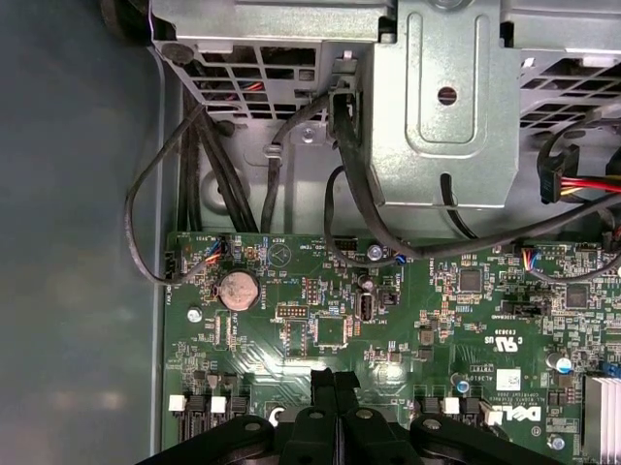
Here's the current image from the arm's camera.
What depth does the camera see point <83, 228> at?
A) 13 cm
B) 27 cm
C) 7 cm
A) 13 cm

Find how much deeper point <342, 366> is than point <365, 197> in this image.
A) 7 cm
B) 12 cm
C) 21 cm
A) 7 cm

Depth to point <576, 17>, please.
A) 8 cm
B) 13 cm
B) 13 cm

